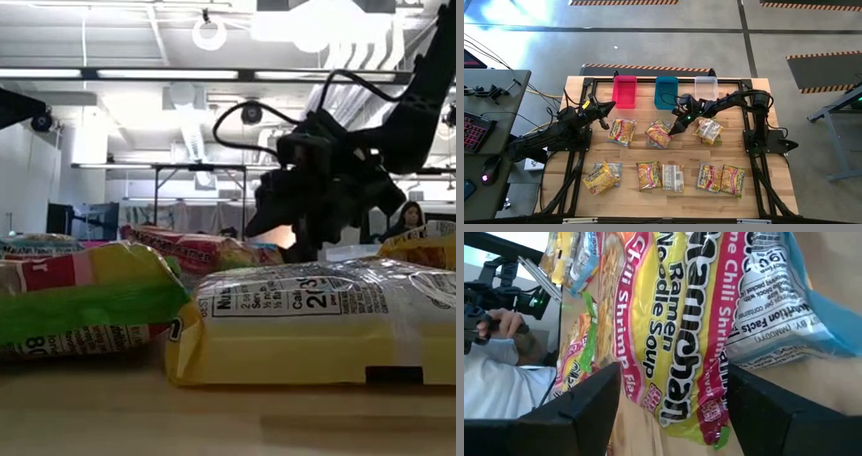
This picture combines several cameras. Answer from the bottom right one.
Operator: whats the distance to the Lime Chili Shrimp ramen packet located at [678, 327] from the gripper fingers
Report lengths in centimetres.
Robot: 3.5 cm
